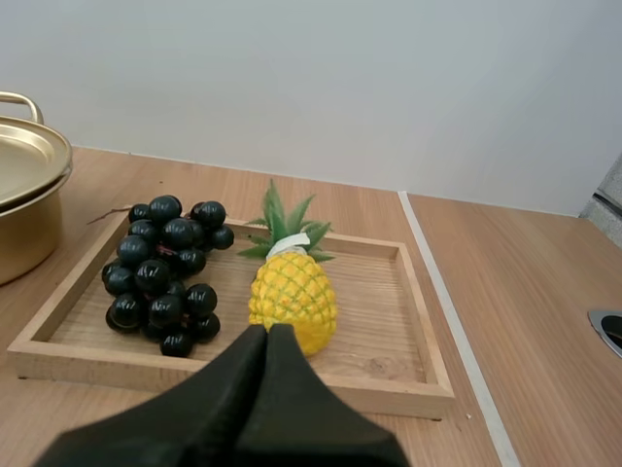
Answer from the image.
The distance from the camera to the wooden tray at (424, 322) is 11.0 inches.
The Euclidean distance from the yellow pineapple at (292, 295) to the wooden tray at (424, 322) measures 4.4 inches.
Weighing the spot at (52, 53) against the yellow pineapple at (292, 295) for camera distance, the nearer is the yellow pineapple at (292, 295).
